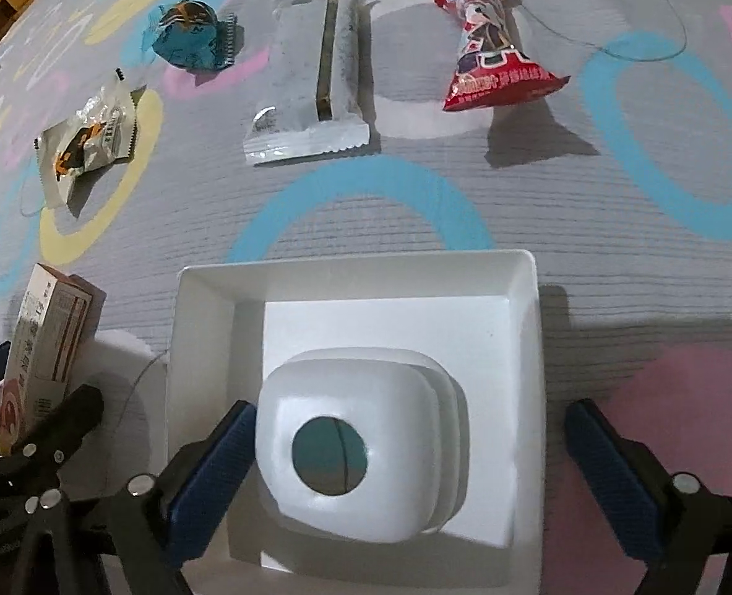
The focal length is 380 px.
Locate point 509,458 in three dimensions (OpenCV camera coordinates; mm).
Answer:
(40, 46, 97)

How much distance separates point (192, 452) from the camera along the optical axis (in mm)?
81

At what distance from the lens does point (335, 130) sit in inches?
5.12

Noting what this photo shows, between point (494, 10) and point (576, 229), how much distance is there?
88 millimetres

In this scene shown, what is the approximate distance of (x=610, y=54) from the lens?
0.121m

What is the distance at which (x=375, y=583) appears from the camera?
9.5 cm

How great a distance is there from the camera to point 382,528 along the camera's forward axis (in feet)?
0.255

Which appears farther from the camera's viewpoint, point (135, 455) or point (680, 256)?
point (135, 455)

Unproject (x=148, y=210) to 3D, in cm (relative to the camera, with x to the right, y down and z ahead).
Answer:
(-9.8, -3.8, 14.6)

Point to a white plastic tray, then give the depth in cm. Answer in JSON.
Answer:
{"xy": [515, 337], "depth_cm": 10.3}

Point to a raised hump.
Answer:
(354,435)

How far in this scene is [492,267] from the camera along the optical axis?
0.094 m

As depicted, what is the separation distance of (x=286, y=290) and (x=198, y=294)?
0.028m

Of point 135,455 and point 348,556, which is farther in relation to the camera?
point 135,455

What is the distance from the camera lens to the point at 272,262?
0.327 ft

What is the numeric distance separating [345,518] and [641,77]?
200 mm

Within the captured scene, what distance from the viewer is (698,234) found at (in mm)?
97

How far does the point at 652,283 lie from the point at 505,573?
0.104m
